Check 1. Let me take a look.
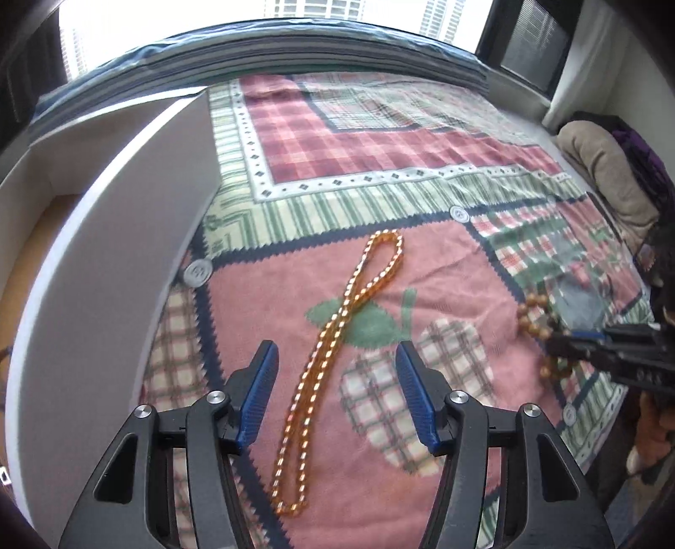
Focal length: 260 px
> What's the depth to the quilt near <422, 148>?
Estimated at 0.300 m.
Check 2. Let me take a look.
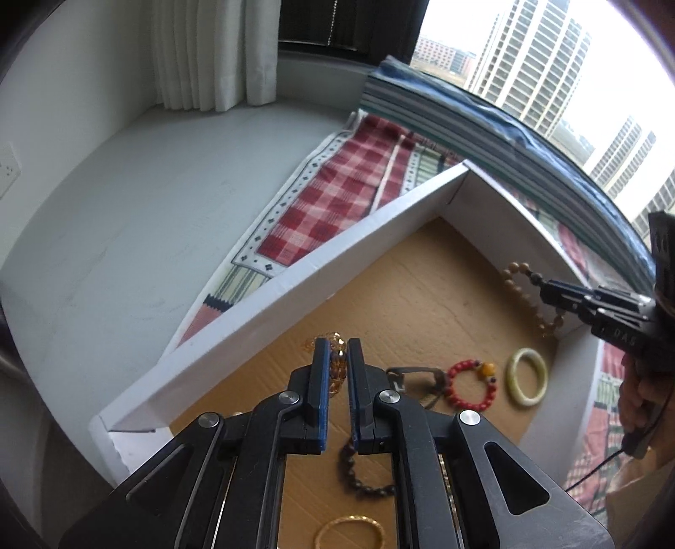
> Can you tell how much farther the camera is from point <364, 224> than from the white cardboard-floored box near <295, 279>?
Something like 0.033 m.
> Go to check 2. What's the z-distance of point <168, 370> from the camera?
0.131 m.
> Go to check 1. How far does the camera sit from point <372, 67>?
Looks like 0.435 m.
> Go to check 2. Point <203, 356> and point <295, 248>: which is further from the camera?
My answer is point <295, 248>.
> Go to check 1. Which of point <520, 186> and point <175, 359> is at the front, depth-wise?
Closer: point <175, 359>
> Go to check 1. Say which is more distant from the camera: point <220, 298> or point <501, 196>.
Point <501, 196> is more distant.
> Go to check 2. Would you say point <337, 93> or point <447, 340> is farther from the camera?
That would be point <337, 93>.
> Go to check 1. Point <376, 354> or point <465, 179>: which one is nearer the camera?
That's point <376, 354>.
